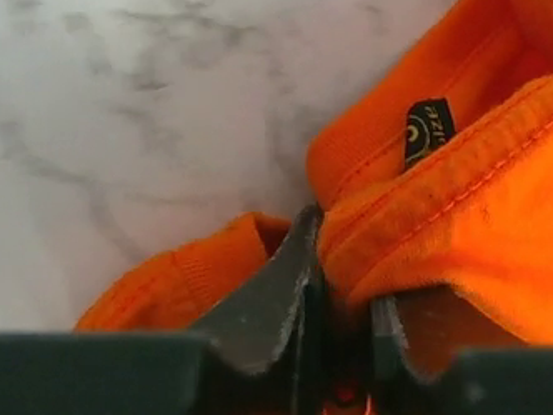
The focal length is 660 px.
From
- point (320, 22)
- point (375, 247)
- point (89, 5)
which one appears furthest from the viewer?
point (320, 22)

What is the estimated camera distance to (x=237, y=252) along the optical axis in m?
0.128

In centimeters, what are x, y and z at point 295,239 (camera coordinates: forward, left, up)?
(12.1, -0.4, -0.6)

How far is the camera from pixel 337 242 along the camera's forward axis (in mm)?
104

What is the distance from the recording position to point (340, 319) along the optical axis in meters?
0.103

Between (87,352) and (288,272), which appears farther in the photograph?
(288,272)

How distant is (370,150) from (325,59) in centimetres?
2.3

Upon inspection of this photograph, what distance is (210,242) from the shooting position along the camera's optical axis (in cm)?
13.1

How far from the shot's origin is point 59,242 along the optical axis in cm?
13.4

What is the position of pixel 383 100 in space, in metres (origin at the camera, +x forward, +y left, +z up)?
(0.149, -0.025, 0.025)

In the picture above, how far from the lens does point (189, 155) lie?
0.457ft

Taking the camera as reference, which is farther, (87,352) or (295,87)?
(295,87)

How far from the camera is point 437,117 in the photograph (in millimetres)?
142

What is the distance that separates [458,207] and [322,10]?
6.1cm

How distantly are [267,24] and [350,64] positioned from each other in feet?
0.076

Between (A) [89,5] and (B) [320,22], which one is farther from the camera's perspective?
(B) [320,22]

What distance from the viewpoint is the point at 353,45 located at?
147mm

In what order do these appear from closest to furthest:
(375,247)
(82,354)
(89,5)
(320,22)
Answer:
(82,354) → (375,247) → (89,5) → (320,22)

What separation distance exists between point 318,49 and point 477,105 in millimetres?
41

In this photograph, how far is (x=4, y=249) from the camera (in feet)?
0.426

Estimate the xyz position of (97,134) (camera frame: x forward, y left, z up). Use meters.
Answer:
(0.130, 0.034, 0.014)

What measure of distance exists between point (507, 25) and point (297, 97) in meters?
0.054
